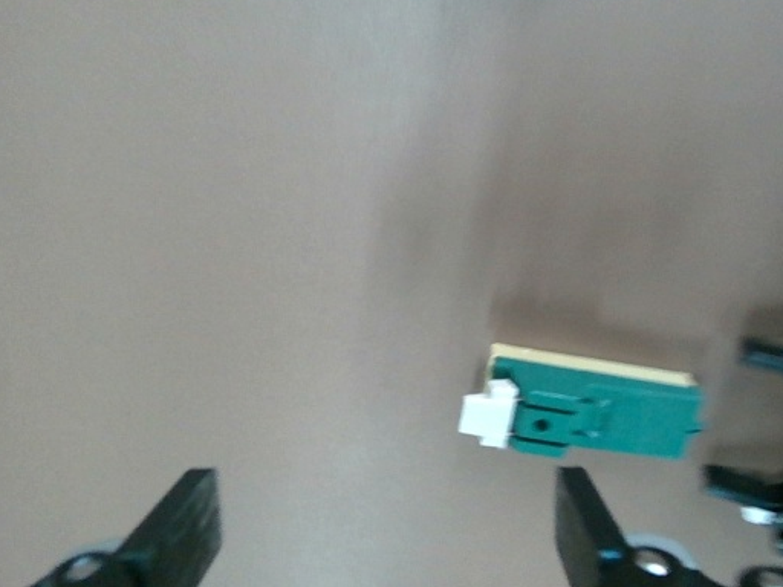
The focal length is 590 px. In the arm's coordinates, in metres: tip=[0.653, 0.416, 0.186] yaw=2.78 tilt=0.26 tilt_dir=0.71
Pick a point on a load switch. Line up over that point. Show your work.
Load switch: at (591, 408)
Where the gripper would land: (445, 267)
Gap right in the picture ~ 0.083 m
Gap up in the picture ~ -0.070 m
Picture right, in the arm's axes = (cos(yaw), sin(yaw)) = (cos(2.78), sin(2.78)) = (-0.935, 0.354)
Picture up, in the arm's axes = (-sin(yaw), cos(yaw)) = (-0.354, -0.935)
Move = gap right * picture right + gap up * picture up = 0.083 * (-0.935, 0.354) + (-0.070) * (-0.354, -0.935) = (-0.053, 0.095) m
New position = tip + move = (0.653, 0.416) + (-0.053, 0.095) = (0.600, 0.511) m
Distance to move = sqrt((-0.053)**2 + 0.095**2) = 0.109 m
Lined up to begin with (within 0.02 m)? 0.109 >= 0.02, so no
